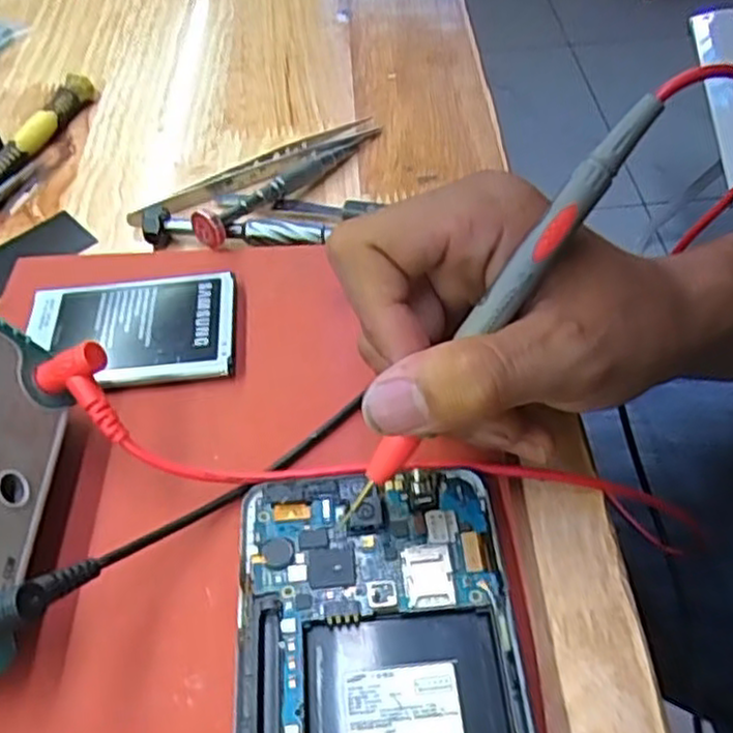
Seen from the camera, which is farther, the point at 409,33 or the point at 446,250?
the point at 409,33

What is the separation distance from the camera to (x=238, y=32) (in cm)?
45.5

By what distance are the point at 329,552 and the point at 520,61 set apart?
6.394ft

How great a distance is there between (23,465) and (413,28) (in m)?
0.360

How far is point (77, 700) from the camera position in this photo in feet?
0.686

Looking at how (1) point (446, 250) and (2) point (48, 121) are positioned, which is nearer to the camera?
(1) point (446, 250)

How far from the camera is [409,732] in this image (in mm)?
199

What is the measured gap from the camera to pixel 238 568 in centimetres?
23.0

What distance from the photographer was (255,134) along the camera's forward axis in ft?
1.281

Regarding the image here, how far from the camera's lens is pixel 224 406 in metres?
0.272

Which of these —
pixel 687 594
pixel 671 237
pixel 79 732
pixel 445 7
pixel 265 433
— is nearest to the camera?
pixel 79 732

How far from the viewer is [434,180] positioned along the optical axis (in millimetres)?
367

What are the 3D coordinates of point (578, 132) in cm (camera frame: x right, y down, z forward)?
(55.7, -61.7, 200.2)

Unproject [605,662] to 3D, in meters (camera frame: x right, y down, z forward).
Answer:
(0.069, 0.085, 0.218)

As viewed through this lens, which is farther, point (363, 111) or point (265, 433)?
point (363, 111)

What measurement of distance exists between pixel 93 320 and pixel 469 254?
156mm

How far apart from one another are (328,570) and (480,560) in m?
0.045

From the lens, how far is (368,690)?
0.677 ft

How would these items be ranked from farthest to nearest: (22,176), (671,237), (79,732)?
1. (671,237)
2. (22,176)
3. (79,732)

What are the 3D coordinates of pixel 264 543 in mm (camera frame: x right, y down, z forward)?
(-31, 54, 231)

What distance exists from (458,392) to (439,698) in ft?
0.271

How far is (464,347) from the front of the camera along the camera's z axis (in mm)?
198

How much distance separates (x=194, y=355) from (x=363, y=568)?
10.4 centimetres
